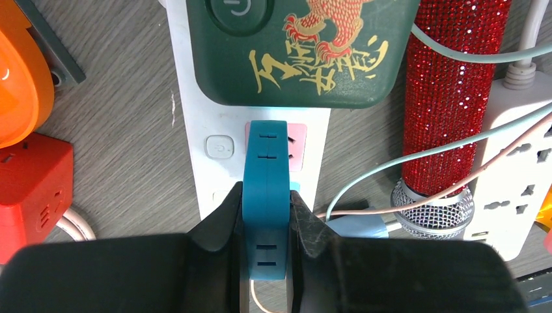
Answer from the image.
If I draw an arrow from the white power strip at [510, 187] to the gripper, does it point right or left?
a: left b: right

a

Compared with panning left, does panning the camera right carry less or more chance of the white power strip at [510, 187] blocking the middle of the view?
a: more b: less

a

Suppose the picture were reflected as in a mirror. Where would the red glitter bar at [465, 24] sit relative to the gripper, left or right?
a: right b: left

b

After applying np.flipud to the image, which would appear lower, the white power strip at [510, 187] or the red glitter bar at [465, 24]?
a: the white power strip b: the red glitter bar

b

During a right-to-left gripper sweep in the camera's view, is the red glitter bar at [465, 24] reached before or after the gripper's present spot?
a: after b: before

b

